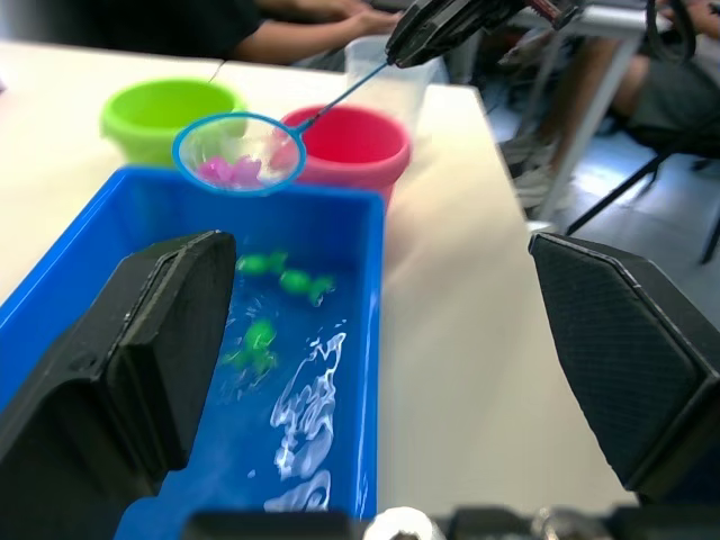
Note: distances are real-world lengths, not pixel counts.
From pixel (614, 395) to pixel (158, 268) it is 7.6 cm.
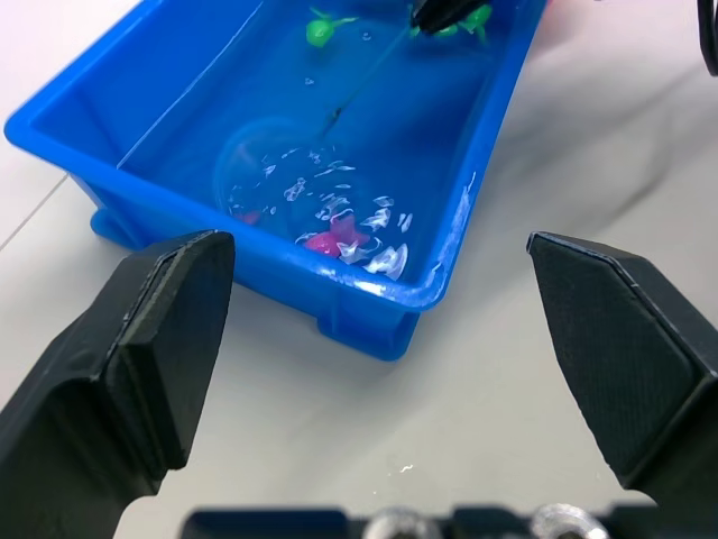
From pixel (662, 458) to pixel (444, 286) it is 10.2 cm.
